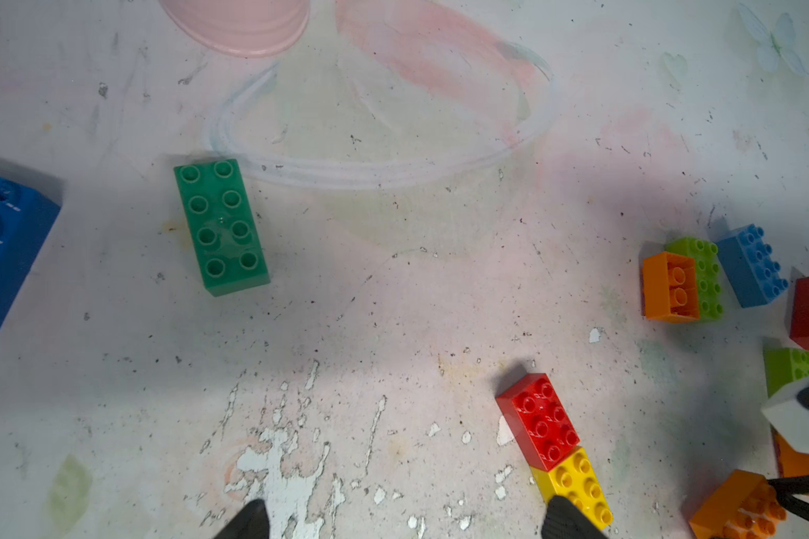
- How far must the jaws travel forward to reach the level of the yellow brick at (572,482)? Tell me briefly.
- Something like 8.6 cm.
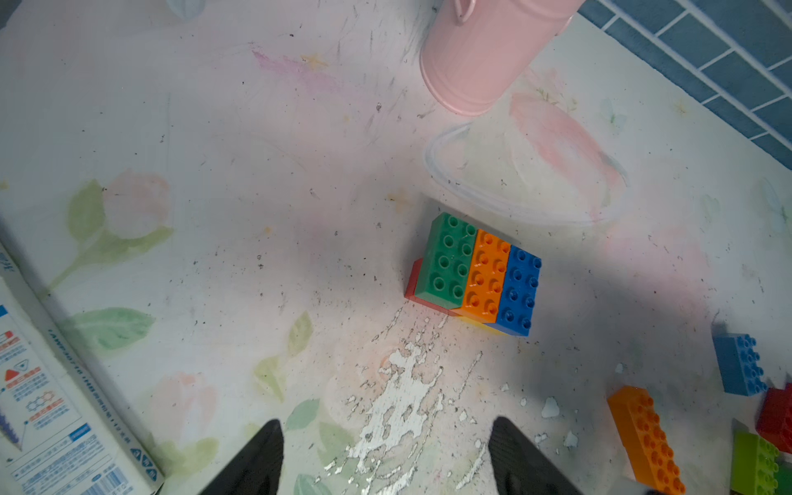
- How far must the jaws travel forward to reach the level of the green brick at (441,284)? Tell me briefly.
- Something like 11.3 cm.
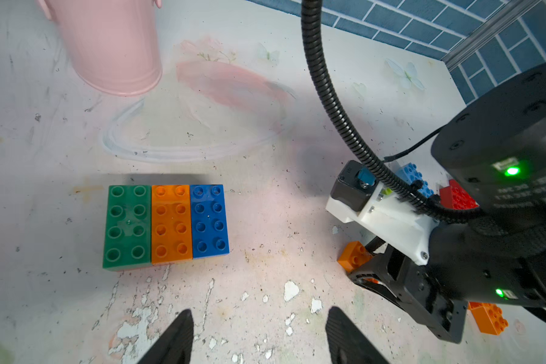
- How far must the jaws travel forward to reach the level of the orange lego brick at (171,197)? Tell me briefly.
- Something like 10.1 cm.
